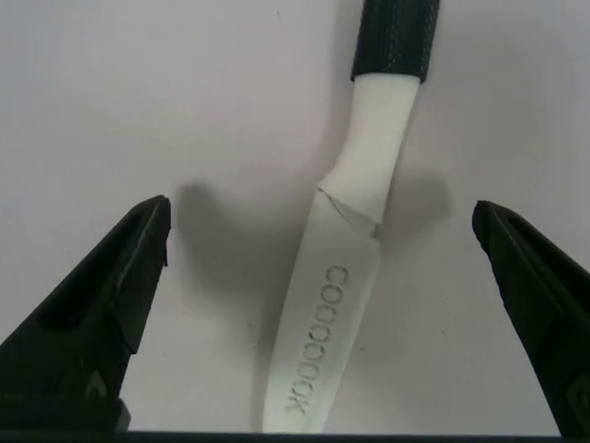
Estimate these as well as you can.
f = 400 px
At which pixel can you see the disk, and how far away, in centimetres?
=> I can't find the disk in this picture.
